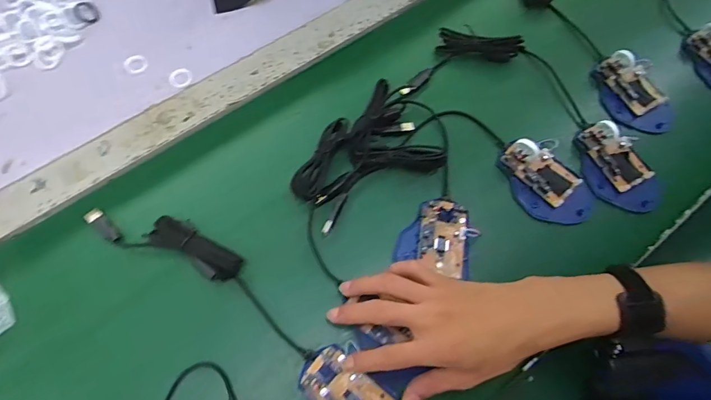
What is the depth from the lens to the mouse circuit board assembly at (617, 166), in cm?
46.5
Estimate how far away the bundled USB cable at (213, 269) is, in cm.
41.1
